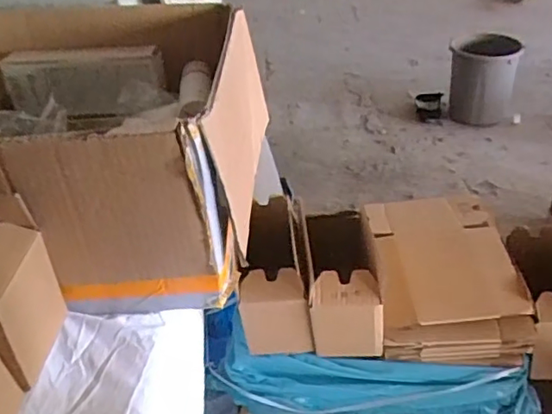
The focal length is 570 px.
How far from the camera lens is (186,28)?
2.470ft

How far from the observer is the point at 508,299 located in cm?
79.2

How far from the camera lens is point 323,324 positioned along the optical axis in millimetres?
785

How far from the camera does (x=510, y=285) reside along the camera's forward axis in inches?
31.92

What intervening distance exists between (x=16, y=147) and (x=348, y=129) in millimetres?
1856

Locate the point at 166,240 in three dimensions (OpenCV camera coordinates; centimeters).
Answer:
(-10.2, 3.1, 53.7)

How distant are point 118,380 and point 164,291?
9.7 cm

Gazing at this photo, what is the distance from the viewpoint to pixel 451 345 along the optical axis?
0.795m

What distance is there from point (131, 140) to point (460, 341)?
552mm

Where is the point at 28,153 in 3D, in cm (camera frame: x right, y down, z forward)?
(-20.3, -4.3, 47.3)

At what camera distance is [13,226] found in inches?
19.64

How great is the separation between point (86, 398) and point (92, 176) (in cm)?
20.4

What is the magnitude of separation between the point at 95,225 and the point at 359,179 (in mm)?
1436

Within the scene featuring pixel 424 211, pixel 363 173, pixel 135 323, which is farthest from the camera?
pixel 363 173

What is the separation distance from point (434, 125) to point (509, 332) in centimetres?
152.6

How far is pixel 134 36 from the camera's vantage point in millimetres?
774

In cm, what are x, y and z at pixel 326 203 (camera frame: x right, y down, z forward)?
(15.9, -0.9, 180.7)

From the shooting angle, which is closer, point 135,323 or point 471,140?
point 135,323

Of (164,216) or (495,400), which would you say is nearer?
(164,216)

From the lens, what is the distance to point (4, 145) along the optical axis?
0.466 m

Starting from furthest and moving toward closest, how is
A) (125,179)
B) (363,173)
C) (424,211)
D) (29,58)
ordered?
(363,173)
(424,211)
(29,58)
(125,179)

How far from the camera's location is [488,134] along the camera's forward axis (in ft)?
6.991
